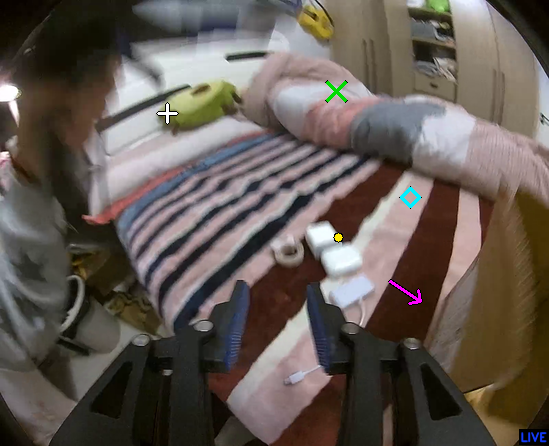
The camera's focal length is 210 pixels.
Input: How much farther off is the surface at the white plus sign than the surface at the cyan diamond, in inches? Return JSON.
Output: {"estimate_in": 14.3}
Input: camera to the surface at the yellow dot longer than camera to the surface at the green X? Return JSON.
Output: {"estimate": false}
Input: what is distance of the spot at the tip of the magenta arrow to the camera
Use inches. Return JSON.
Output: {"estimate_in": 8.1}
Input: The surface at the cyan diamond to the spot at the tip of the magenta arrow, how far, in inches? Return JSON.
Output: {"estimate_in": 9.4}
